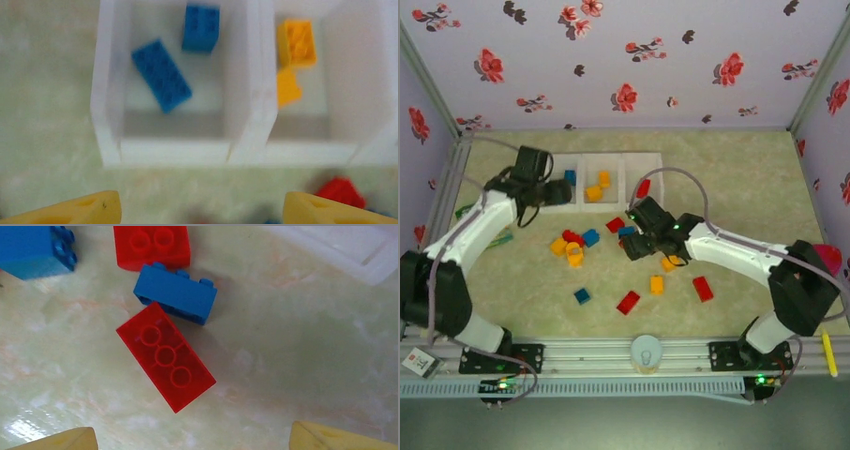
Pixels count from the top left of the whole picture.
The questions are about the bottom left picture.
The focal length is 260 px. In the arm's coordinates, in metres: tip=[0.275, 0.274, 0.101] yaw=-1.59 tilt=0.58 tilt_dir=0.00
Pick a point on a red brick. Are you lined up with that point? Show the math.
Red brick: at (165, 356)
Where the gripper would land: (193, 405)
Gap right in the picture ≈ -0.017 m
Gap up in the picture ≈ 0.034 m
Picture right, in the arm's axes = (cos(yaw), sin(yaw)) = (cos(-1.59), sin(-1.59)) = (-0.019, -1.000)
Picture up, in the arm's axes = (-sin(yaw), cos(yaw)) = (1.000, -0.019)
Move = gap right * picture right + gap up * picture up = -0.017 * (-0.019, -1.000) + 0.034 * (1.000, -0.019) = (0.034, 0.016) m
Goal = tip + move = (0.275, 0.274) + (0.034, 0.016) = (0.309, 0.290) m
Length of the move = sqrt(0.034^2 + 0.016^2) = 0.038 m
Lined up (within 0.02 m)? 0.038 >= 0.02, so no
